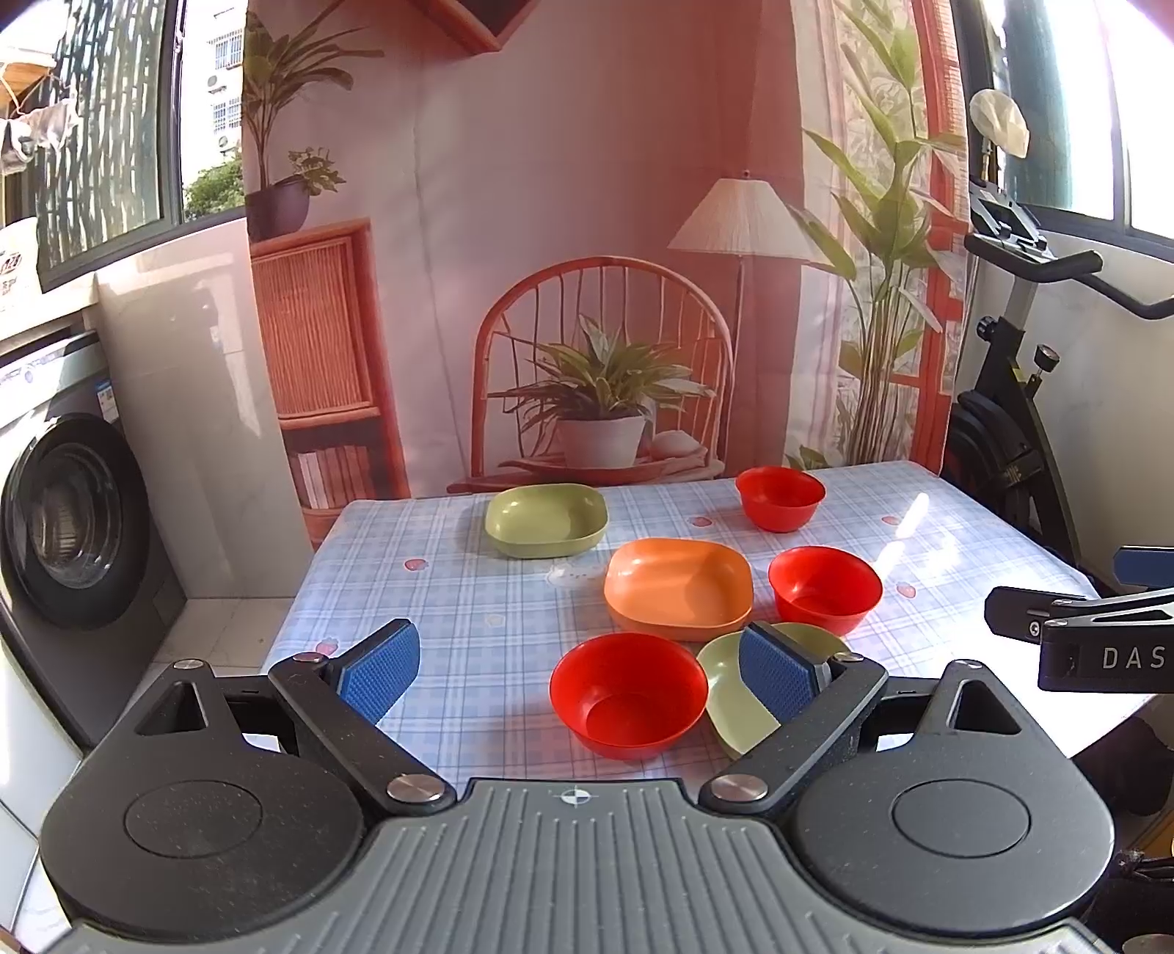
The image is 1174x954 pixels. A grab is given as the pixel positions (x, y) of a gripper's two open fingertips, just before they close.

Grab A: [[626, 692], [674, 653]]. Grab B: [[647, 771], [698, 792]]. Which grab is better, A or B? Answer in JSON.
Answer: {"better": "A", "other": "finger_hits_object"}

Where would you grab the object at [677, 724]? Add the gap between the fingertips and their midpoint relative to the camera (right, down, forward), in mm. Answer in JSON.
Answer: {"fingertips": [[649, 738], [699, 754]], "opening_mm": 41, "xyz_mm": [73, 187, 375]}

